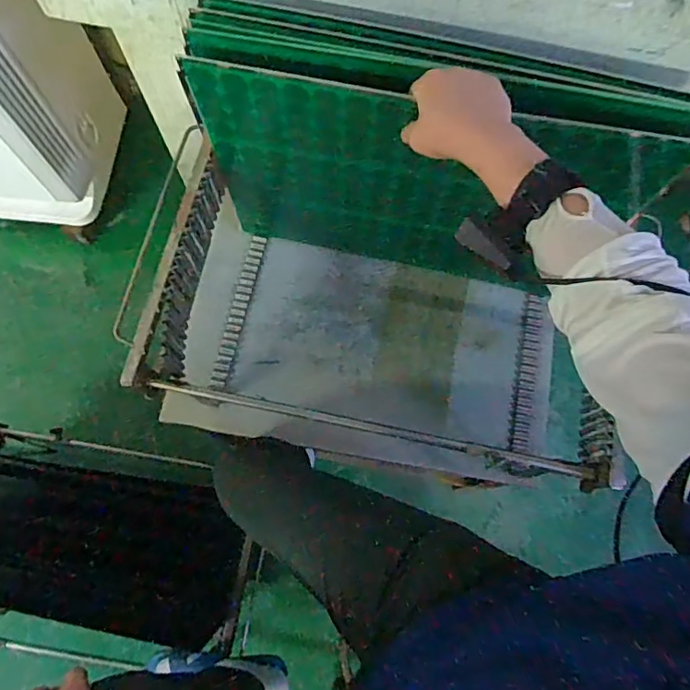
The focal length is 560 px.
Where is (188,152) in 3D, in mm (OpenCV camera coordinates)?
(-224, -276, 797)

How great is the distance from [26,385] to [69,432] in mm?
179

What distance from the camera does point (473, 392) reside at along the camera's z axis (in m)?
0.918

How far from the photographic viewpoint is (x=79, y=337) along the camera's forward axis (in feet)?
4.856

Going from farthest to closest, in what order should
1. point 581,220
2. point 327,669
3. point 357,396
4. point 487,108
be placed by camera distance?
point 327,669 > point 357,396 > point 487,108 > point 581,220

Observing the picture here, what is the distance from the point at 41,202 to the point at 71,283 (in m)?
0.228

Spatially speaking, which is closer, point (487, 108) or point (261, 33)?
point (487, 108)

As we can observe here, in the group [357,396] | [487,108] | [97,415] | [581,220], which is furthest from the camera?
[97,415]

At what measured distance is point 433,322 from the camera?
947 millimetres

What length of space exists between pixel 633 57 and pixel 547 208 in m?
0.303

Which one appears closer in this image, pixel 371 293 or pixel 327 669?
pixel 371 293

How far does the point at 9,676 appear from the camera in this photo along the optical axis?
1265mm

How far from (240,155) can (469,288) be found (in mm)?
434

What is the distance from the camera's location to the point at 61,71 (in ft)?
4.079

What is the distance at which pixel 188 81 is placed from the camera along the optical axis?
23.98 inches

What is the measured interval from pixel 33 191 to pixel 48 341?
1.296 ft

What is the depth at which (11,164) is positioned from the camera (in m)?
1.403

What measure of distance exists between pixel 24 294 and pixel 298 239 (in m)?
0.956

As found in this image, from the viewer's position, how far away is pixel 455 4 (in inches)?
23.30

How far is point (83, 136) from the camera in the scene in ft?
4.569

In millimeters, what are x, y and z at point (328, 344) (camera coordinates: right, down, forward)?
(-27, -1, 935)

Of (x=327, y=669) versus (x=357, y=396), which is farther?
(x=327, y=669)

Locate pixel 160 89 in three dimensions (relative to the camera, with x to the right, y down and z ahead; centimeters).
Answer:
(-28.2, -38.9, 84.7)
